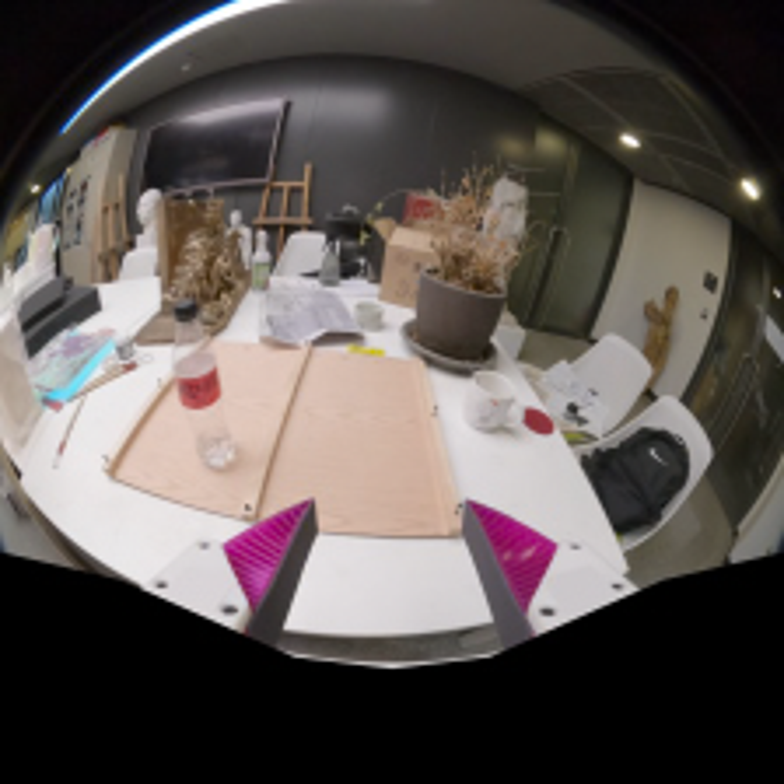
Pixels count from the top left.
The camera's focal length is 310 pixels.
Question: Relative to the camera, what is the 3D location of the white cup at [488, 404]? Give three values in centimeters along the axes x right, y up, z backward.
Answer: (16.9, -2.5, -53.0)

